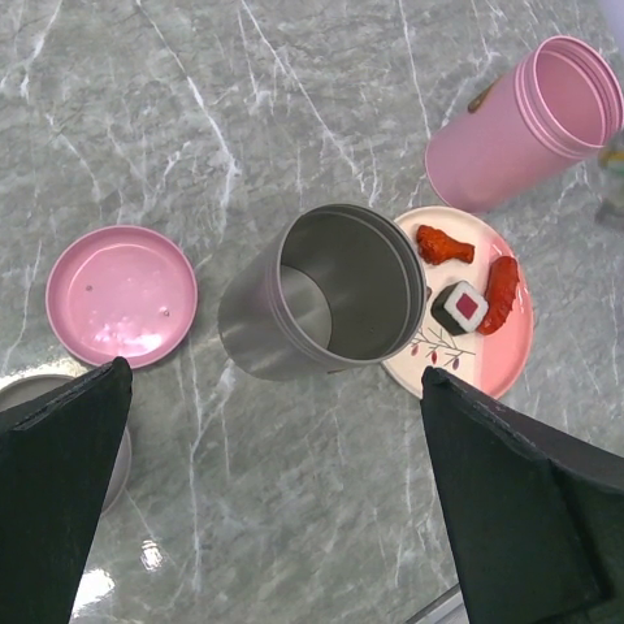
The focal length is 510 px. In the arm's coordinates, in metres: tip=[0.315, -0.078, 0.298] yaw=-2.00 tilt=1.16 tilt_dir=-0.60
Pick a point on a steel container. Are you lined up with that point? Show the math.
Steel container: at (329, 306)
Spot straight below the gripper: (163, 416)
Offset right in the picture ≈ 0.142 m
Offset up in the picture ≈ 0.103 m
Picture right, in the arm's axes = (cos(yaw), sin(yaw)) = (cos(-2.00), sin(-2.00)) = (-0.416, -0.909)
Picture up, in the arm's axes = (-sin(yaw), cos(yaw)) = (0.909, -0.416)
Move = offset right · picture right + offset up · picture up = 0.142 · (-0.416, -0.909) + 0.103 · (0.909, -0.416) = (0.035, -0.172) m
New position = tip + move = (0.315, -0.078) + (0.035, -0.172) = (0.350, -0.250) m
Distance to move = √(0.035² + (-0.172)²) = 0.176 m
Lined up (within 0.02 m)? 0.176 ≥ 0.02, so no
